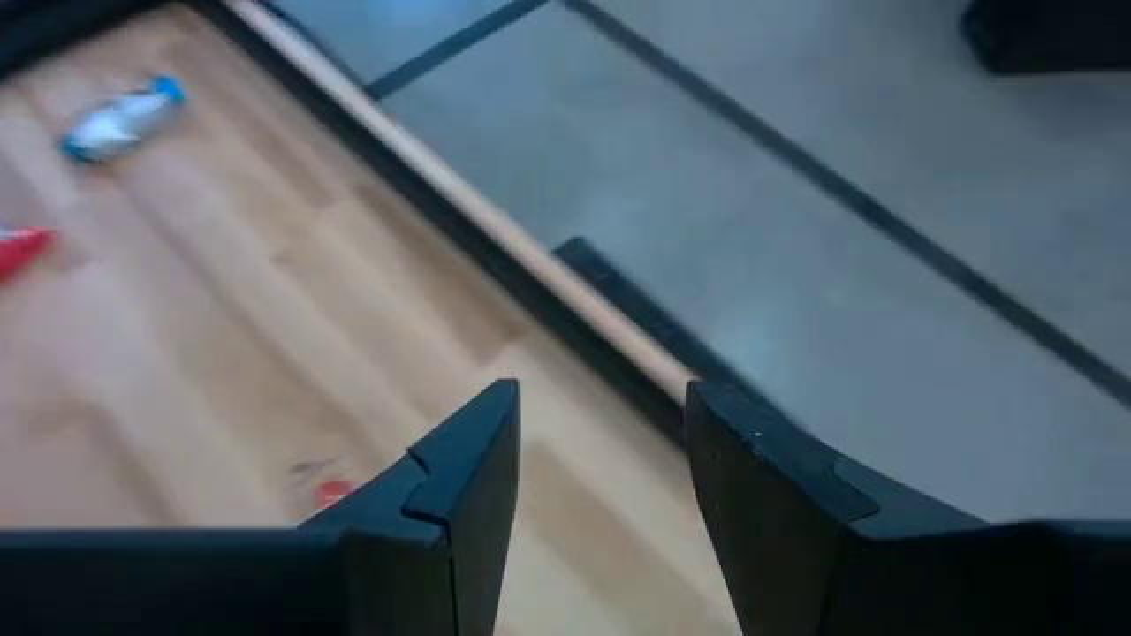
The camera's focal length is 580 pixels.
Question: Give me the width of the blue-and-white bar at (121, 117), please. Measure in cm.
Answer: 3.5 cm

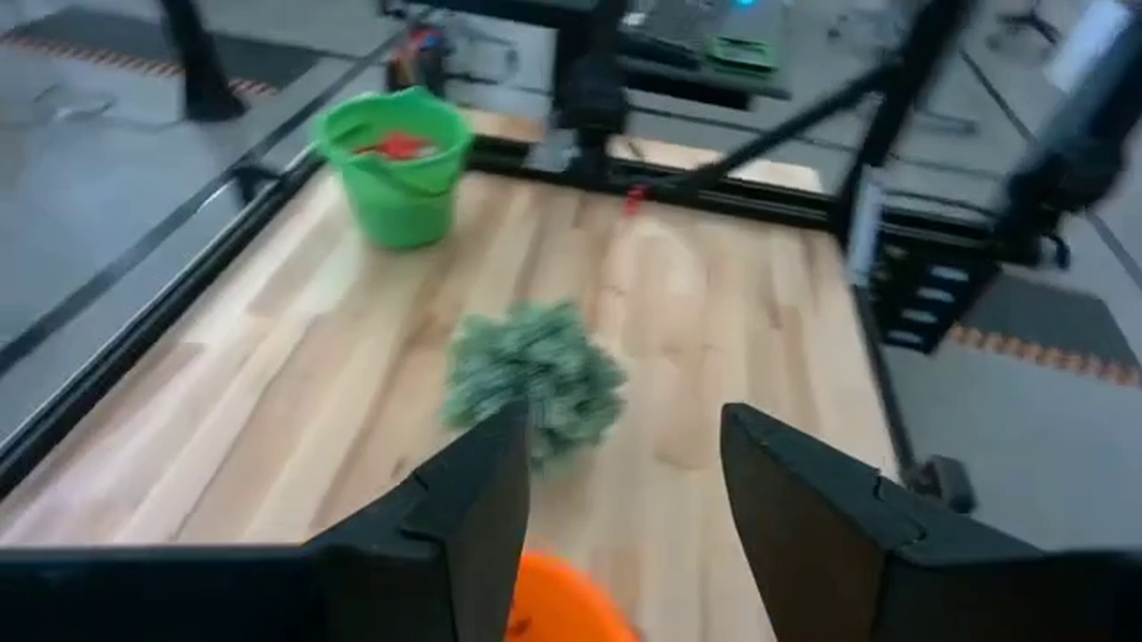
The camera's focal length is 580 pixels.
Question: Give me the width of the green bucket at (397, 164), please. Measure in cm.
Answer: 15.6 cm

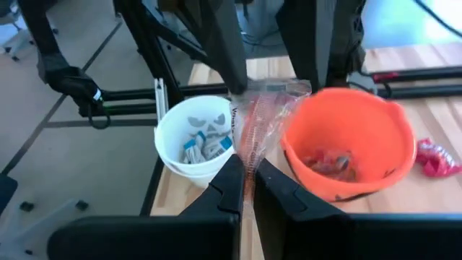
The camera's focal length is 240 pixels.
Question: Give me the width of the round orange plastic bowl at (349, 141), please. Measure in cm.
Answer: 16.8 cm

